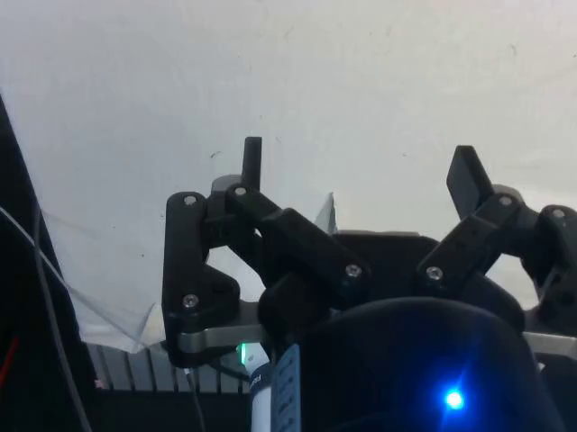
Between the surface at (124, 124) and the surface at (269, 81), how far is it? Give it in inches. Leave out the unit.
7
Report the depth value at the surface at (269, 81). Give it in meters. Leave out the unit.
0.59
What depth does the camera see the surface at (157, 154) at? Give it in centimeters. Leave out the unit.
66
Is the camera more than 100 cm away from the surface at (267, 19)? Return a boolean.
false
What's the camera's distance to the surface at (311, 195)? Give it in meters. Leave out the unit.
0.70
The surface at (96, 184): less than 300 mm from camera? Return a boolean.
false
